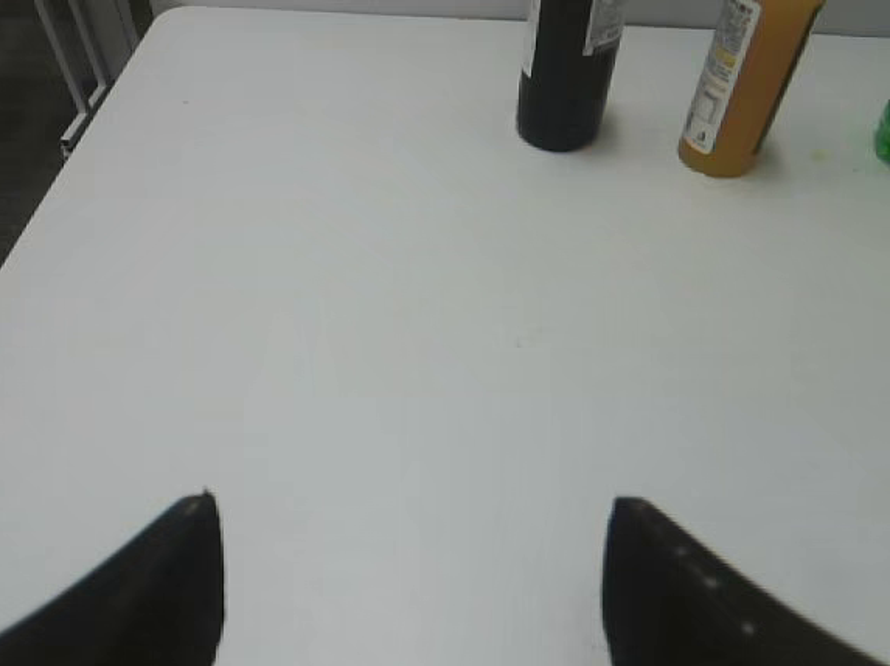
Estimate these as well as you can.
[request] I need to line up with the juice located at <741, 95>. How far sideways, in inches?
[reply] 8.1 in to the right
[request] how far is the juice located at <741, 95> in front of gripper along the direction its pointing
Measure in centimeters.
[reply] 39.4 cm
